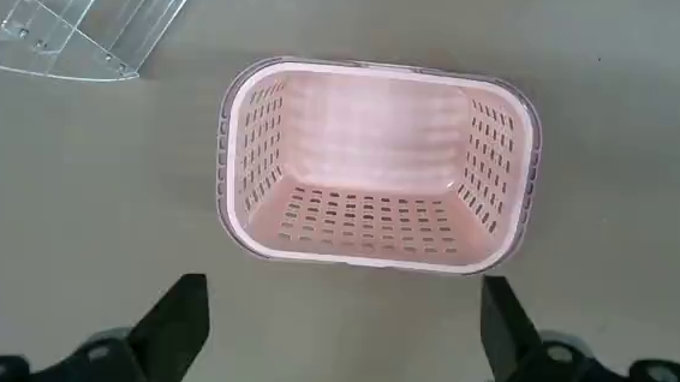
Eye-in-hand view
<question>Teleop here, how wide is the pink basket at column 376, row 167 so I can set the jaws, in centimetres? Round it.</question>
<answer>Best guess: 20 centimetres.</answer>
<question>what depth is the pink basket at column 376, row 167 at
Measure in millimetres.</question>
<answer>That's 613 millimetres.</answer>
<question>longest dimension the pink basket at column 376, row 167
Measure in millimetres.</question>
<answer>Approximately 298 millimetres.</answer>
